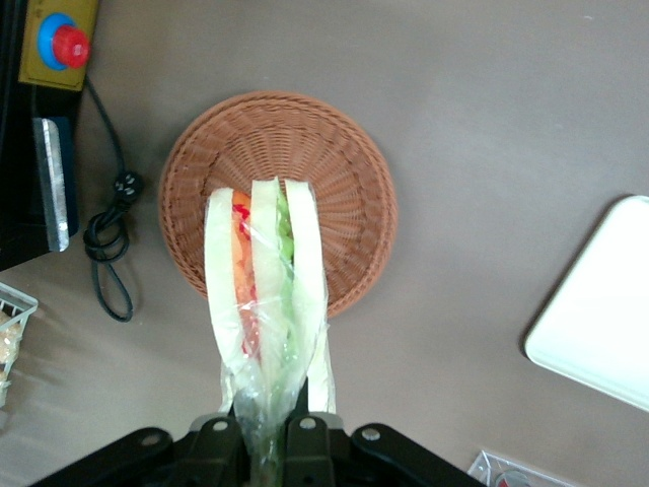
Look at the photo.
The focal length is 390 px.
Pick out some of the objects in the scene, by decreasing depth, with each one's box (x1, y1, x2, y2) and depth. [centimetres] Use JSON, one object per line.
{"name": "white plastic basket", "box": [0, 283, 38, 408], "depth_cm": 57.5}
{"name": "black power cord", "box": [83, 77, 144, 323], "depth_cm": 55.8}
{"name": "white plastic tray", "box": [525, 196, 649, 411], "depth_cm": 55.8}
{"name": "brown wicker basket", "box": [159, 91, 398, 317], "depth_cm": 50.4}

